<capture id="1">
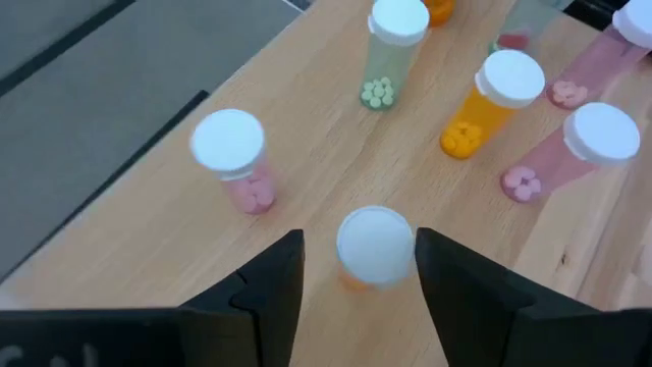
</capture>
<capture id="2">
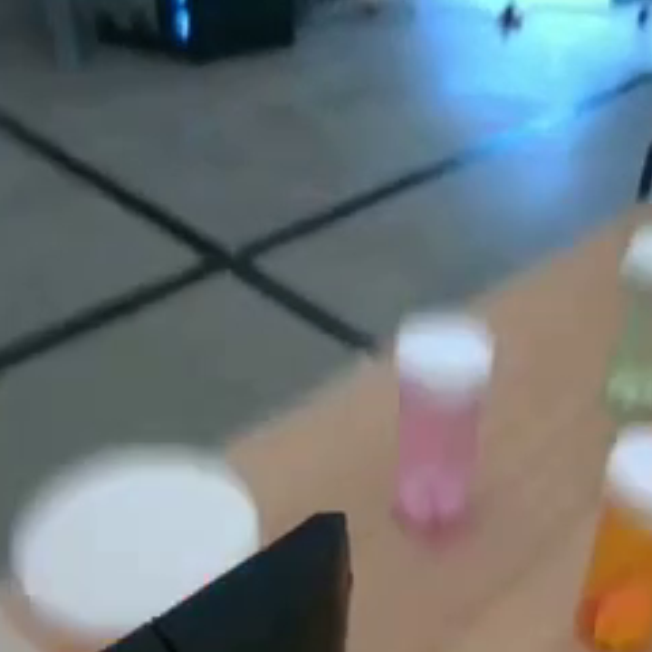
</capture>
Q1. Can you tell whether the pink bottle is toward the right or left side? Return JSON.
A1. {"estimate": "right"}

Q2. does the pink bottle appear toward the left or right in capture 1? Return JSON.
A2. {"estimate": "right"}

